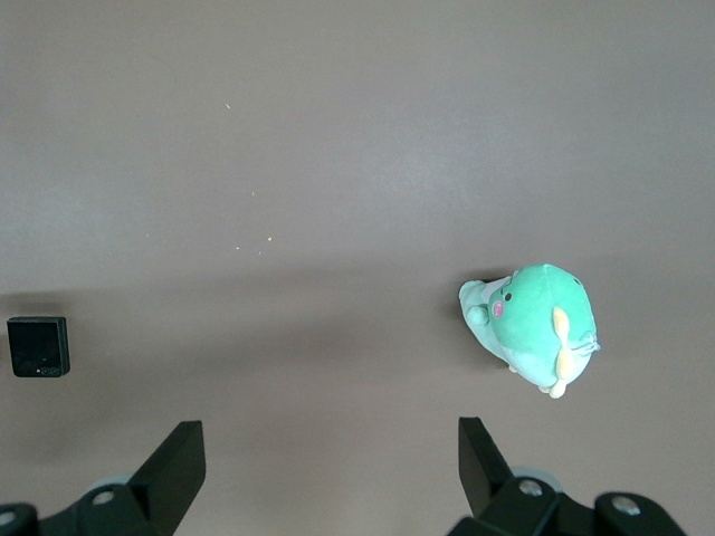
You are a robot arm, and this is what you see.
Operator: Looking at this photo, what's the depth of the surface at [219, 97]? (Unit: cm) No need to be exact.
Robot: 55 centimetres.
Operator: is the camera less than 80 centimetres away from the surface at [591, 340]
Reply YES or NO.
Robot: YES.
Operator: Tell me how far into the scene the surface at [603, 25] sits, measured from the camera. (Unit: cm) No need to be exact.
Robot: 52 centimetres.
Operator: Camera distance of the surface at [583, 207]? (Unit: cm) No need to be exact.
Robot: 55 centimetres.
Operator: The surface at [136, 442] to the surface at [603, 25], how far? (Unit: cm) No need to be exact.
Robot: 83 centimetres.
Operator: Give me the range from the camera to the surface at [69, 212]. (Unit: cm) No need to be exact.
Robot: 58 centimetres.
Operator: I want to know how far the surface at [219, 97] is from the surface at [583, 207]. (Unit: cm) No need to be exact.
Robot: 49 centimetres.
